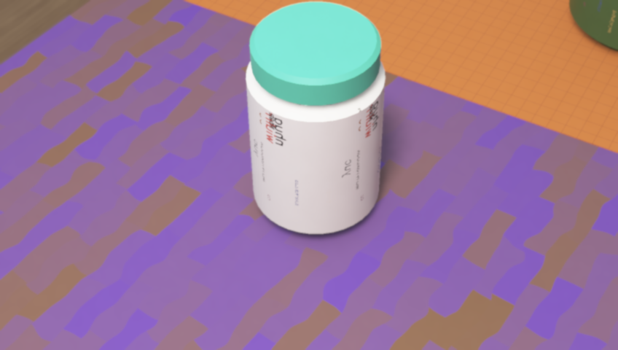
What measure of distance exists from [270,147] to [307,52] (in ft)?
0.155

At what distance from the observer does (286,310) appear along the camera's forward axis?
18.49 inches

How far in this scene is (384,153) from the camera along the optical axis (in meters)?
0.538

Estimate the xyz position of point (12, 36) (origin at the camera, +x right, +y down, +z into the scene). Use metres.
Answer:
(-0.491, -0.230, 1.759)

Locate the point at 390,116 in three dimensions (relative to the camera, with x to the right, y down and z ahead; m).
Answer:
(0.043, -0.031, 0.558)

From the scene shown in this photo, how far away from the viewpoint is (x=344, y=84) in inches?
17.09

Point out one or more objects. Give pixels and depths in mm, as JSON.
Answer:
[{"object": "jar", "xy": [315, 116], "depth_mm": 442}]

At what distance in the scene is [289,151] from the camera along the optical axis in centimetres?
45.8

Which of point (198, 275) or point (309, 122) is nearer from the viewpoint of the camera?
point (309, 122)

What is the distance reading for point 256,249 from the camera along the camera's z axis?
49.5 centimetres

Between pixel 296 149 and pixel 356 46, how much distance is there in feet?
0.167

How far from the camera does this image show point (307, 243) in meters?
0.497

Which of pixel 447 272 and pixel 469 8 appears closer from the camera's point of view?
pixel 447 272

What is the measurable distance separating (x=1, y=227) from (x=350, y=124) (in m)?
0.179

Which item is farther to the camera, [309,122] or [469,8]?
[469,8]

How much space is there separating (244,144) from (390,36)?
118 millimetres

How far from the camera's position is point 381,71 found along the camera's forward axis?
1.518ft

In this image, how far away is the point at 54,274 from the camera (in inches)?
19.09
